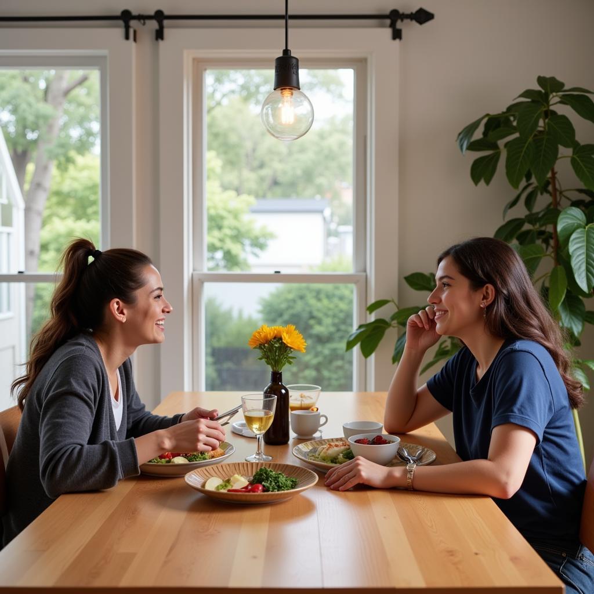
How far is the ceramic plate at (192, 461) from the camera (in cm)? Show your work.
Opposite edges: (140, 474), (234, 451)
Actual span ≈ 21.1 cm
Span in pixels = √((234 - 140)² + (474 - 451)²) = 97 px
Focal length ≈ 690 px
Distance = focal length × actual span / span in pixels = 690 × 21.1 / 97 = 150.1 cm
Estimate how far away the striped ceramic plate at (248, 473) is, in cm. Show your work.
Opposite edges: (185, 482), (317, 482)
Actual span ≈ 27.4 cm
Span in pixels = 317 - 185 = 132 px
Distance = focal length × actual span / span in pixels = 690 × 27.4 / 132 = 143.2 cm
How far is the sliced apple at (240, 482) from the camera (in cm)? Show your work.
Opposite edges: (231, 482), (248, 482)
Actual span ≈ 3.3 cm
Span in pixels = 248 - 231 = 17 px
Distance = focal length × actual span / span in pixels = 690 × 3.3 / 17 = 133.9 cm
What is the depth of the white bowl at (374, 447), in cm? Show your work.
Opposite edges: (348, 441), (400, 443)
Actual span ≈ 11.7 cm
Span in pixels = √((400 - 348)² + (443 - 441)²) = 52 px
Distance = focal length × actual span / span in pixels = 690 × 11.7 / 52 = 155.2 cm
